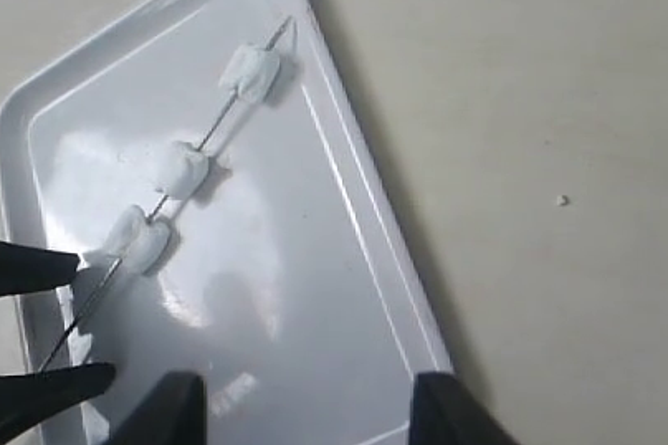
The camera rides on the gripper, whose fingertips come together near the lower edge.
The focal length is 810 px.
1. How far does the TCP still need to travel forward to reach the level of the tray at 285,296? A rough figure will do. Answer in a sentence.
Projected onto the approach axis, the distance from the fingertips to the tray at 285,296 comes to 0.21 m.
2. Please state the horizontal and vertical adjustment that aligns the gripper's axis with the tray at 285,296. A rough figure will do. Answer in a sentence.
To line the gripper up with the tray at 285,296 in its own frame, it should move 0.01 m left and 0.08 m down.
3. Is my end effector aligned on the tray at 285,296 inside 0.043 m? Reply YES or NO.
NO
